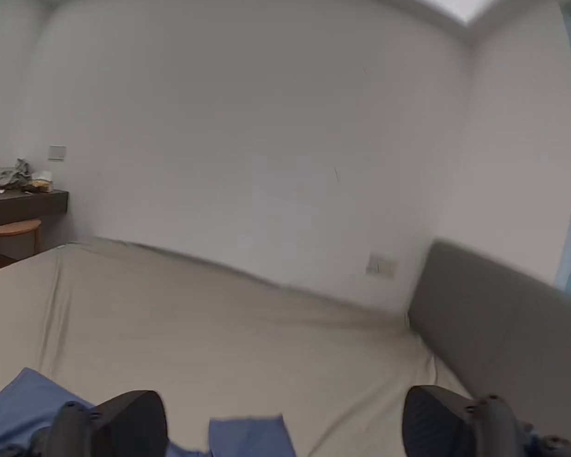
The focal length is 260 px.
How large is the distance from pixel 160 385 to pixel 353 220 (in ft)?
3.932

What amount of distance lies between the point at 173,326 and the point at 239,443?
0.461m

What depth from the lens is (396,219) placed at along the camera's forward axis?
1.404 metres

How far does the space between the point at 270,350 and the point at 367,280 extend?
2.801 feet

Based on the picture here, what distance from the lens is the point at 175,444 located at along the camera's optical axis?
0.350 metres

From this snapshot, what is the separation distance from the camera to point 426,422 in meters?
0.069

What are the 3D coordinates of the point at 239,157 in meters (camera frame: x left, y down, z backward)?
(0.241, -0.378, -1.358)

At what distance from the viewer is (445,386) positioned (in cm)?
75.5

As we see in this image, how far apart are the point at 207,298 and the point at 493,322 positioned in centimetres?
114.7

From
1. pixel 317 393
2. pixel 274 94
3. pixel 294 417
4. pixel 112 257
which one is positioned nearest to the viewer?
pixel 294 417

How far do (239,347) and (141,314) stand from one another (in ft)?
1.148

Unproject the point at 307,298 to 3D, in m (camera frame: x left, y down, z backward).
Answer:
(-0.117, 0.359, -1.324)

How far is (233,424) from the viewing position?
445 millimetres

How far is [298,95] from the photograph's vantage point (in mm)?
1316

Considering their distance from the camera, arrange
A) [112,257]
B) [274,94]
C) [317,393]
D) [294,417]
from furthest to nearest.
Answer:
[274,94] → [112,257] → [317,393] → [294,417]

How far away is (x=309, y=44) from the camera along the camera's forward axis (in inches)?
50.15

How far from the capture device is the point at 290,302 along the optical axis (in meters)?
1.221

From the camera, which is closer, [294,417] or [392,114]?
[294,417]

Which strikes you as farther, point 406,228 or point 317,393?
point 406,228

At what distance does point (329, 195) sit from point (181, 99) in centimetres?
97.6

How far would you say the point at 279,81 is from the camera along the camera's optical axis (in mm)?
1305

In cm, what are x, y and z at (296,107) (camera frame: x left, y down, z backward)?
(-5.8, -64.6, -132.7)
